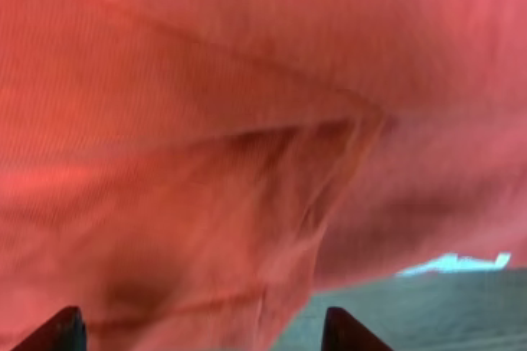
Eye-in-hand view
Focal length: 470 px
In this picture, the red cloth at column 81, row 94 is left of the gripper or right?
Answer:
left
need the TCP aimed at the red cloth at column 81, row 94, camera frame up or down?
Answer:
up
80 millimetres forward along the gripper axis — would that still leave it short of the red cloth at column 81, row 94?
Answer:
no
